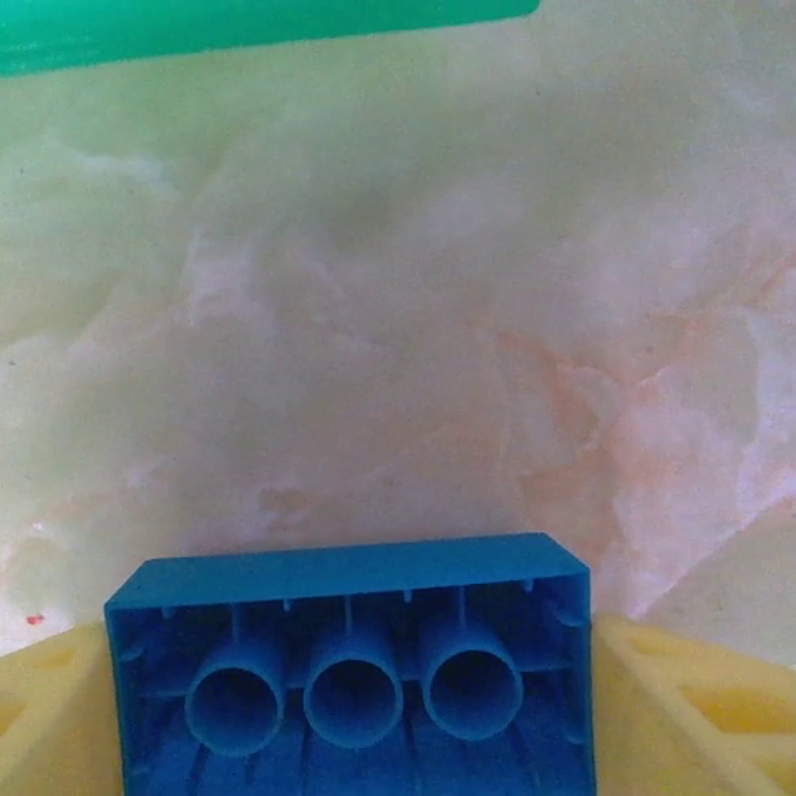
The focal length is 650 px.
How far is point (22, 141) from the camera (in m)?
0.105
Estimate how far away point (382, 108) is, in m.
0.104
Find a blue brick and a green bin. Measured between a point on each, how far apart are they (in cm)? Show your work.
Blue brick: pixel (350, 672), depth ~ 9.0 cm
Green bin: pixel (138, 42), depth ~ 7.6 cm
Gap in the image plane ~ 8.5 cm
Depth gap = 9.0 - 7.6 = 1.4 cm
Distance = sqrt(gap in the image plane**2 + depth gap**2) = sqrt(8.5**2 + 1.4**2) = 8.6 cm
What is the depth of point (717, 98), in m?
0.103
